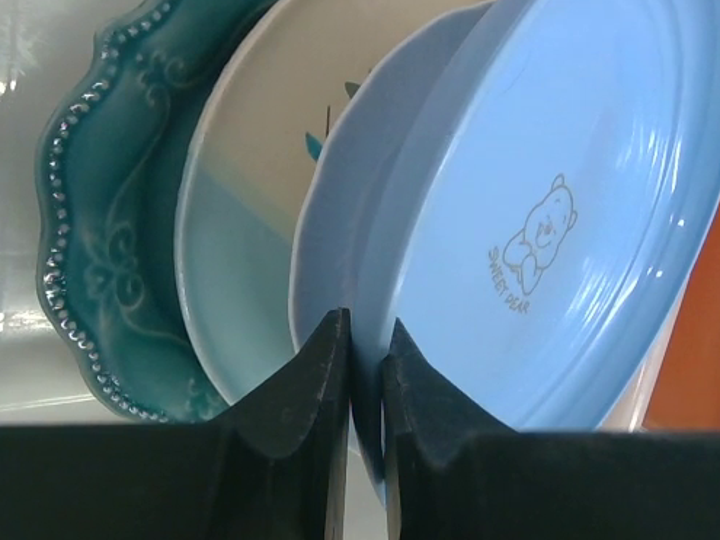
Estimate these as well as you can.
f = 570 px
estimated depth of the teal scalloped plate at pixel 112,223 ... 7.1 inches.
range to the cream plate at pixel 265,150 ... 7.4 inches.
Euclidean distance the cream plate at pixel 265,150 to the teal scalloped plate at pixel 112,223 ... 2.1 inches.
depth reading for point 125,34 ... 6.3 inches.
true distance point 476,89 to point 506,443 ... 3.2 inches.
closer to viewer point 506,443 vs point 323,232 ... Point 506,443.
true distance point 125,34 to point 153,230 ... 2.5 inches.
